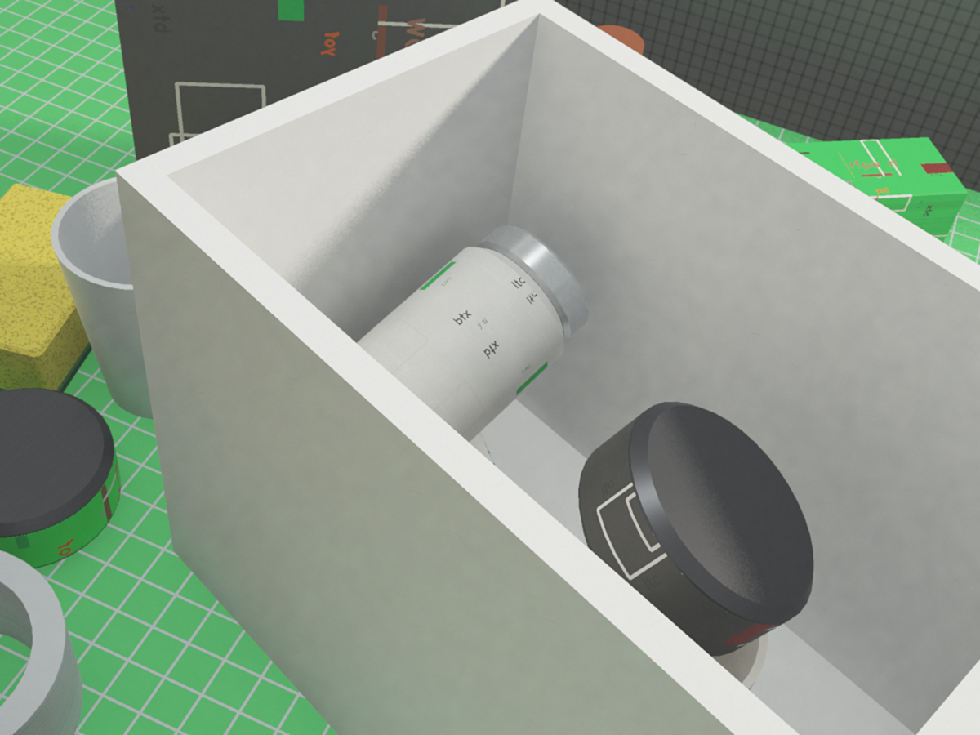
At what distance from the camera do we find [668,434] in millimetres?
404

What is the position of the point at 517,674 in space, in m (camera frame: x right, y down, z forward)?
(0.008, 0.089, 0.347)

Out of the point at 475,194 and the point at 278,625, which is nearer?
the point at 278,625

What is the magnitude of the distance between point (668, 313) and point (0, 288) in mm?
331

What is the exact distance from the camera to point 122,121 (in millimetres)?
761

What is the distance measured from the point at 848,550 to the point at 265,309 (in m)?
0.277

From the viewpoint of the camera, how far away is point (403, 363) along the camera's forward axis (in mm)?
469

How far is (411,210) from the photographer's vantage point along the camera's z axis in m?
0.503

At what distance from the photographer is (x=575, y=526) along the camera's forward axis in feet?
1.905

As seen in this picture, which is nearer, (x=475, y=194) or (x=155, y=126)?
(x=475, y=194)

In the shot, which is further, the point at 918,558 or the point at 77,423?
the point at 77,423

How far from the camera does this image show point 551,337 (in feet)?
1.614

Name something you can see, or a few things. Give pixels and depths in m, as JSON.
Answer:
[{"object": "can", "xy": [698, 525], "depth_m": 0.386}]

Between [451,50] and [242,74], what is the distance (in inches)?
7.73

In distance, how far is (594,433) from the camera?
59.4 cm

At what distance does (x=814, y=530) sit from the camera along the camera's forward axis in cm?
51.0

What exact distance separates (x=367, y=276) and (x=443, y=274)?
36 mm

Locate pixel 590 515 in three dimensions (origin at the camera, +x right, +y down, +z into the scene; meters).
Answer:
(0.033, 0.049, 0.398)
